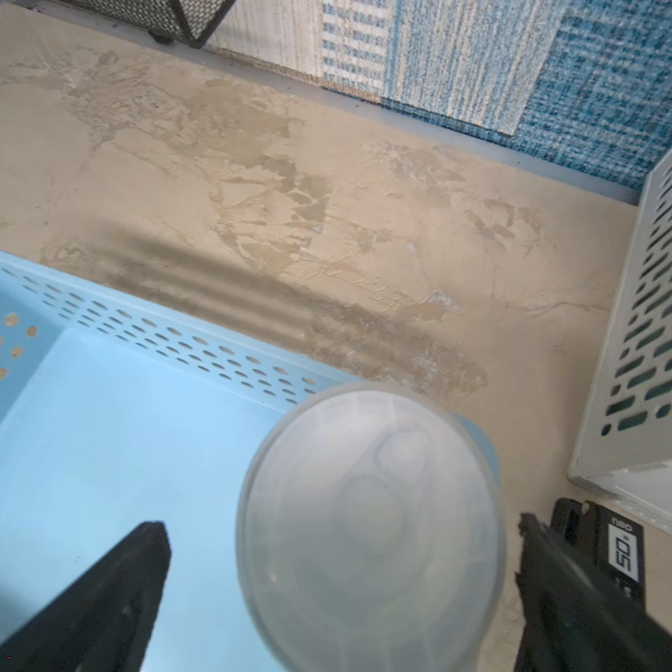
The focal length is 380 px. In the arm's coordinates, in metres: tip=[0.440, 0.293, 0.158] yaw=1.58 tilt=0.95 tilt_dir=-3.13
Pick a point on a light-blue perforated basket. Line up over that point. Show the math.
Light-blue perforated basket: at (107, 423)
Spot straight below the gripper: (344, 547)
Error right in the picture ≈ -0.156 m
Error up in the picture ≈ 0.065 m
Picture right, in the arm's axes = (cos(yaw), sin(yaw)) = (cos(1.58), sin(1.58)) = (-0.009, 1.000)
Picture up, in the arm's axes = (-sin(yaw), cos(yaw)) = (-1.000, -0.009)
Move = error right × picture right + error up × picture up = -0.156 × (-0.009, 1.000) + 0.065 × (-1.000, -0.009) = (-0.064, -0.157) m
New position = tip + move = (0.440, 0.293) + (-0.064, -0.157) = (0.376, 0.136) m
Distance to move = √((-0.064)² + (-0.157)²) = 0.170 m
Lined up already (within 0.02 m)? 0.170 ≥ 0.02, so no
